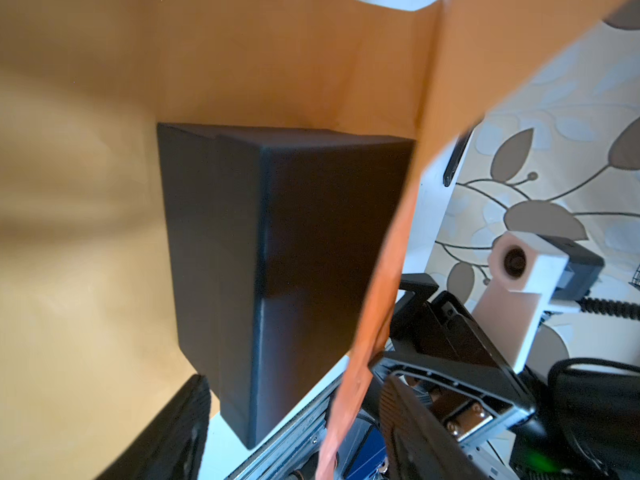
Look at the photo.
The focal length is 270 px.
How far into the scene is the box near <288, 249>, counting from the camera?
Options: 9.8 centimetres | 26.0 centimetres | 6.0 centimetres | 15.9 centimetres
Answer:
9.8 centimetres
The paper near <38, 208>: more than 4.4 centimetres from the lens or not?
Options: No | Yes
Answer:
Yes
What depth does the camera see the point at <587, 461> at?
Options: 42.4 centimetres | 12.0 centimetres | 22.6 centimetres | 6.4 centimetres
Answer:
22.6 centimetres
